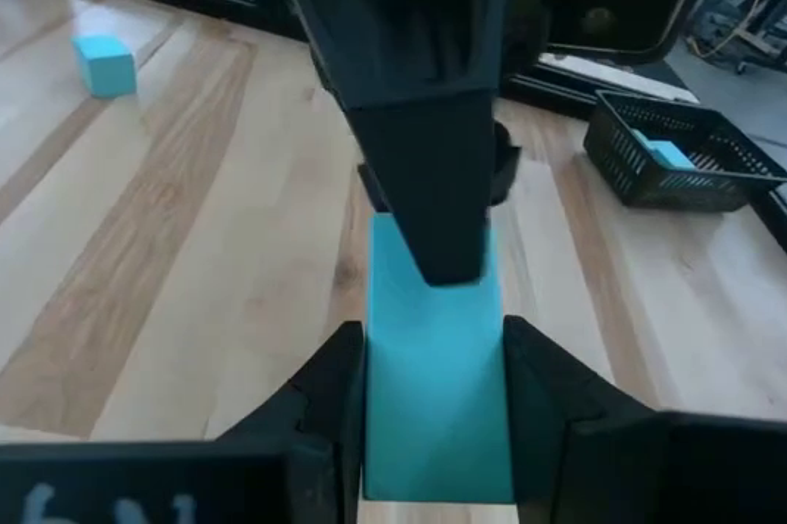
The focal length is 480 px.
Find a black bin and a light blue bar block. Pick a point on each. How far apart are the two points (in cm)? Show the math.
Black bin: at (696, 193), depth ≈ 42.1 cm
Light blue bar block: at (105, 58), depth ≈ 32.8 cm
Offset across the image ≈ 47.8 cm
Depth offset = 42.1 - 32.8 = 9.3 cm
Total distance = sqrt(offset across the image^2 + depth offset^2) = sqrt(47.8^2 + 9.3^2) = 48.7 cm
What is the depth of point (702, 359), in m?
0.315
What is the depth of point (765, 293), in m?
0.385
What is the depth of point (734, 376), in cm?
31.2
